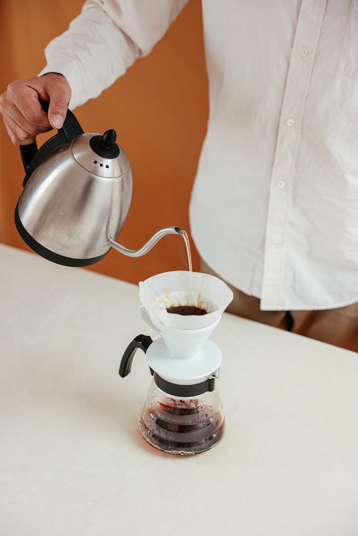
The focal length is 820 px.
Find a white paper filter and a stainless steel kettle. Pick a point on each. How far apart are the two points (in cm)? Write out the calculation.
White paper filter: pixel (181, 295), depth ≈ 109.5 cm
Stainless steel kettle: pixel (76, 197), depth ≈ 107.6 cm
Gap in the image plane ≈ 18.9 cm
Depth gap = 109.5 - 107.6 = 1.9 cm
Total distance = √(gap in the image plane² + depth gap²) = √(18.9² + 1.9²) = 19.0 cm
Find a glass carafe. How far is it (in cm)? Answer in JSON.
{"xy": [182, 420], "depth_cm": 107.3}
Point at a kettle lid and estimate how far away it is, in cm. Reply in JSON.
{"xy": [100, 154], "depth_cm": 106.7}
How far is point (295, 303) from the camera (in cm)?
144.8
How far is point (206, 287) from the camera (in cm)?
108.8
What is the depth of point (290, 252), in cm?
141.0
